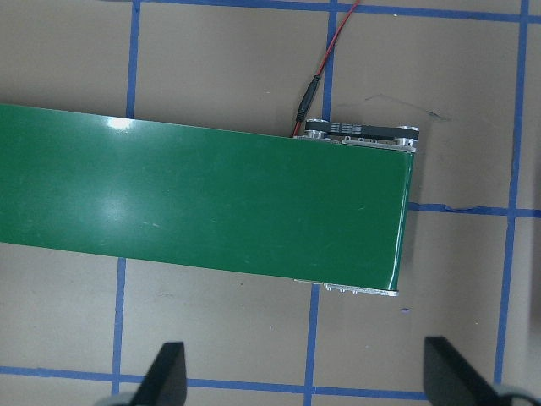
- Let me know whether point (325, 200) is farther from the camera than 20 centimetres. Yes or no?
= yes
- Checking: how far is point (26, 182) from point (238, 66) (centimetres)? Digits only.
= 27
- I need to know: is point (30, 98) over 30 centimetres from the camera? Yes or no?
= yes
- How far from the camera would you say point (399, 254) is (centimetres)? Digits only.
= 42
